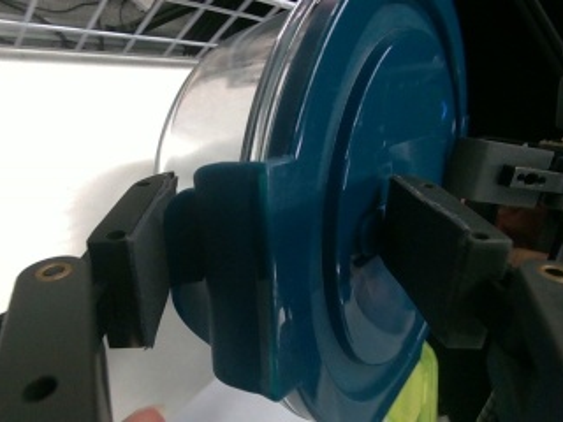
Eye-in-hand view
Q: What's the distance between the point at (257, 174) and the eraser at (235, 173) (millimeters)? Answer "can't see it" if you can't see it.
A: can't see it
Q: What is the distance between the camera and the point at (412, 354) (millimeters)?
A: 176mm
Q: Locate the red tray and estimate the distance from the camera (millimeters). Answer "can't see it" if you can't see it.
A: can't see it
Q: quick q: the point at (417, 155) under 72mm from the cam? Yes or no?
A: No
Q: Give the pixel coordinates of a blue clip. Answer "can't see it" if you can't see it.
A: (222, 264)
